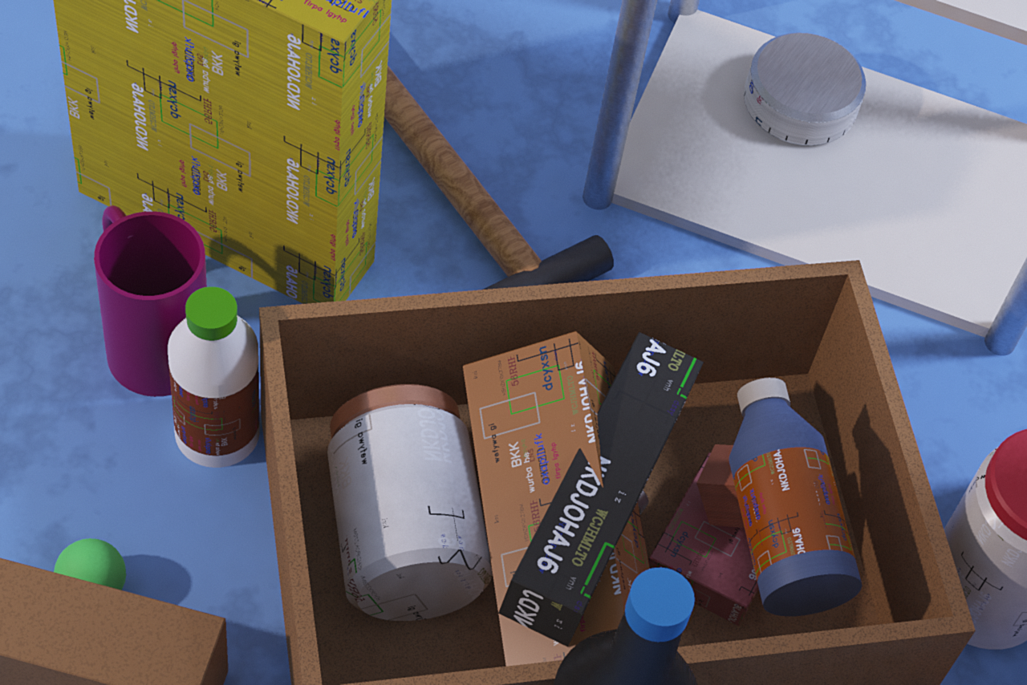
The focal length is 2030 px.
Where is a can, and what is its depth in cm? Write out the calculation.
Pixel: (804, 88)
Edge pixels: (749, 70), (859, 107)
Size in the image = sqrt((859 - 749)^2 + (107 - 70)^2) = 116 px
Real size: about 8.3 cm
Depth = focal length * real size / size in the image = 2030 * 8.3 / 116 = 145.2 cm
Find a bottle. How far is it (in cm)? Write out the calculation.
Pixel: (790, 506)
Edge pixels: (758, 379), (816, 612)
Size in the image = sqrt((816 - 758)^2 + (612 - 379)^2) = 240 px
Real size: about 14.3 cm
Depth = focal length * real size / size in the image = 2030 * 14.3 / 240 = 121.0 cm
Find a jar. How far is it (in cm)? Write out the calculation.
Pixel: (407, 504)
Edge pixels: (391, 385), (424, 618)
Size in the image = sqrt((424 - 391)^2 + (618 - 385)^2) = 235 px
Real size: about 14.3 cm
Depth = focal length * real size / size in the image = 2030 * 14.3 / 235 = 123.5 cm
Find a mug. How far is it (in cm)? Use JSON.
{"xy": [145, 269], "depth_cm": 131.1}
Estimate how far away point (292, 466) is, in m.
1.164
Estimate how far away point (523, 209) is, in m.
1.434
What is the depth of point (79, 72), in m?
1.291
